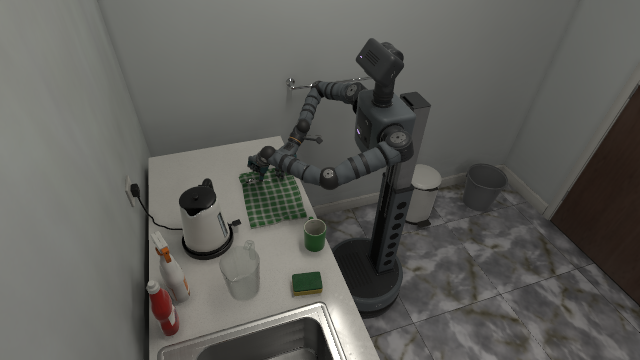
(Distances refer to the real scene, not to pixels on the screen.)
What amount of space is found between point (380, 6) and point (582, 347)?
211.2 centimetres

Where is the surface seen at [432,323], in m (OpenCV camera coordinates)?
(0.638, 0.813, 2.119)

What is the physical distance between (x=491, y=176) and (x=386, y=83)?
1.925 m

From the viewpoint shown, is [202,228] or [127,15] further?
[127,15]

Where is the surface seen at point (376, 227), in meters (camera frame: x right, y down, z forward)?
(0.298, 0.250, 1.971)

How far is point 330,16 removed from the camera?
1791 mm

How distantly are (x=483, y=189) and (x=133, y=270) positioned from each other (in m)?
2.262

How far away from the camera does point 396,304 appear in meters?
2.200

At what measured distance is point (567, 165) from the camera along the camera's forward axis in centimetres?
251.2

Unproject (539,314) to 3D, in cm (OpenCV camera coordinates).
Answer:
(128.0, 78.4, 218.1)

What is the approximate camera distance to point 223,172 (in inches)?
65.01

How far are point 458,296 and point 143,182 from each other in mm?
1853

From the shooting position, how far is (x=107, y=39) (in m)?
1.496

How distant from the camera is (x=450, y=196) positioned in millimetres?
2897

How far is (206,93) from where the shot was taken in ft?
6.034

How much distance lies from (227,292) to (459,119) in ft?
6.522

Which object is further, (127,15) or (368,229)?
(368,229)

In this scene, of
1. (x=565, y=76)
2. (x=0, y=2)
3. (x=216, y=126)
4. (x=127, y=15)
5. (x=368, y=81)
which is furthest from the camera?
(x=565, y=76)

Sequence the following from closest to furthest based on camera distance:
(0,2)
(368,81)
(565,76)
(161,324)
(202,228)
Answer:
(0,2), (161,324), (202,228), (368,81), (565,76)

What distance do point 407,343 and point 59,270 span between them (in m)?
1.797

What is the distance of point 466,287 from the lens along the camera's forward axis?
7.546 ft

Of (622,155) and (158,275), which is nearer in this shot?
(158,275)

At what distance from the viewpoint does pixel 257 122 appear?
2042 mm
